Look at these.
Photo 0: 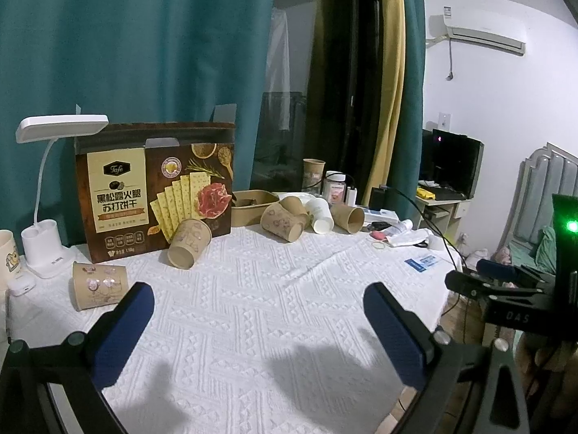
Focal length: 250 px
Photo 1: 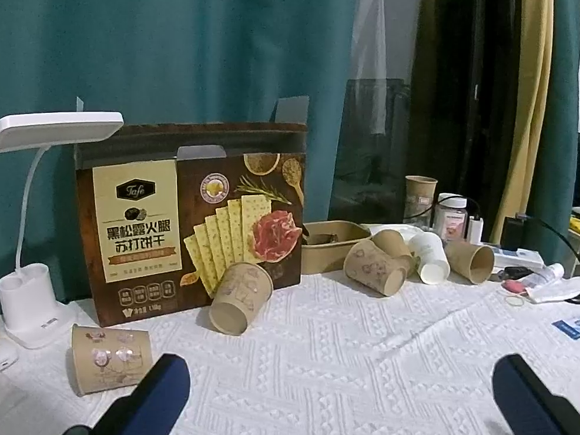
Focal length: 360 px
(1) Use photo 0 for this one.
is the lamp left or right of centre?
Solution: Left.
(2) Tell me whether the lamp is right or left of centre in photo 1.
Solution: Left.
